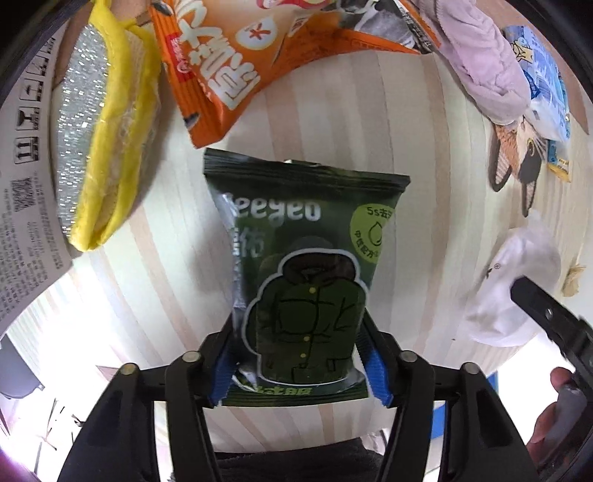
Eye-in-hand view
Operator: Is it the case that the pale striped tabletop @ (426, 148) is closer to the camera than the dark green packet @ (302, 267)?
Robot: no
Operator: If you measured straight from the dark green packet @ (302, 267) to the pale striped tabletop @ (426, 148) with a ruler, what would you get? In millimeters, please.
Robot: 108 mm
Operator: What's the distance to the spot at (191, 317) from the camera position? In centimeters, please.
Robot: 14.1 cm
